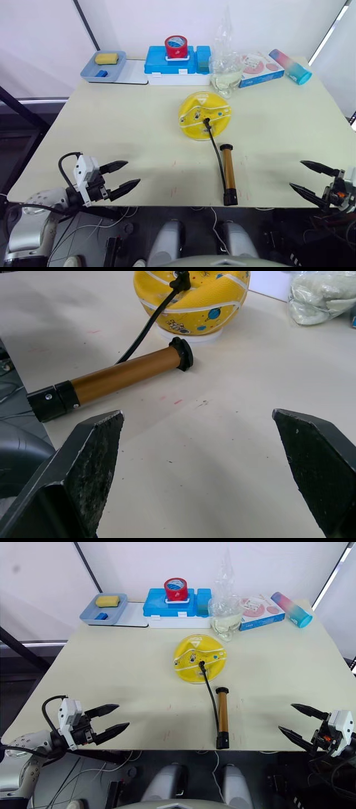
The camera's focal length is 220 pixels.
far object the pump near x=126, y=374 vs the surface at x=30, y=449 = The surface at x=30, y=449.
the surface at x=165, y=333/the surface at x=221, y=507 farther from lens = The surface at x=165, y=333.
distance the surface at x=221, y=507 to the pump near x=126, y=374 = 165 mm.
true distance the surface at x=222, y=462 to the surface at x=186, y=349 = 147 mm.
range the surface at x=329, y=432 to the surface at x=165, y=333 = 316 mm.
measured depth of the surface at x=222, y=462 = 195 mm.
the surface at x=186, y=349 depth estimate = 273 mm.
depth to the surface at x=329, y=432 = 70 mm.
